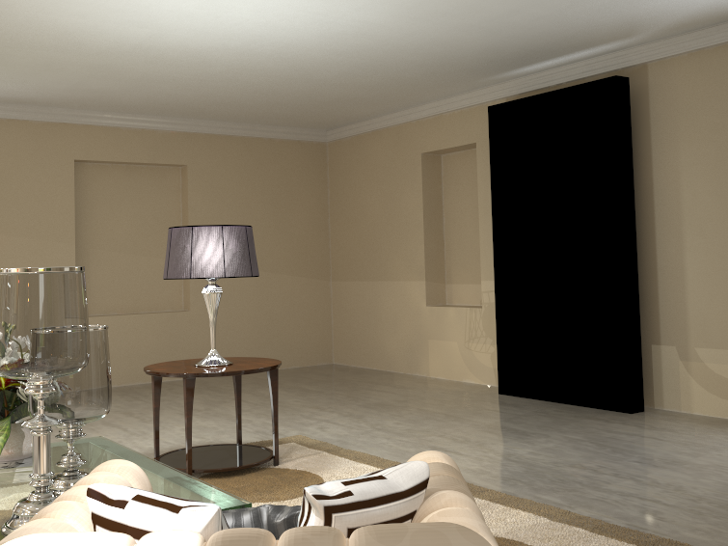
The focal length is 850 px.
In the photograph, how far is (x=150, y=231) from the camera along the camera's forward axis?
770 cm

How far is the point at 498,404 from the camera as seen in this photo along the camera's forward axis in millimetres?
5921

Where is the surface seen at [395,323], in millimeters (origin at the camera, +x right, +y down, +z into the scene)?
(288, 457, 7809)

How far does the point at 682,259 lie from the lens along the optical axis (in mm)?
5392

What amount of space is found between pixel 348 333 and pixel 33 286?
6315 mm

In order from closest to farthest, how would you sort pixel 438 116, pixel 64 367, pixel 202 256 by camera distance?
pixel 64 367, pixel 202 256, pixel 438 116

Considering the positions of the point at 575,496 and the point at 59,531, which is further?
the point at 575,496

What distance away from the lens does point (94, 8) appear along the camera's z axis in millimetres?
4399

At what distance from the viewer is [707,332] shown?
5.28m

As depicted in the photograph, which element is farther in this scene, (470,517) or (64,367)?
(64,367)

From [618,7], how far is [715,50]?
86cm

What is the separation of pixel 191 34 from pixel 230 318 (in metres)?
3.57

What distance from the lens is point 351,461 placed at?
4287 millimetres

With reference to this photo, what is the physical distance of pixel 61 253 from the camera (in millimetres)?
7096

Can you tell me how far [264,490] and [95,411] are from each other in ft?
4.67

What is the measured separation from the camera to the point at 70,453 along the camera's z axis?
2.54 meters

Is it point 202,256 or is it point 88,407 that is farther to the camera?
point 202,256

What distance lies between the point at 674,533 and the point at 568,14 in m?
2.93

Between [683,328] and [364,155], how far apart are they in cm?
367

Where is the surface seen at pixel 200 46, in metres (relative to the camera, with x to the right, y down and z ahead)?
(-1.02, -1.41, 5.24)

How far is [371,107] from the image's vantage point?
7445 millimetres

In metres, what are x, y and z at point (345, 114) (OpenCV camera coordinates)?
(-0.17, -1.45, 7.74)

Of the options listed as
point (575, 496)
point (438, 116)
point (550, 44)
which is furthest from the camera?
point (438, 116)
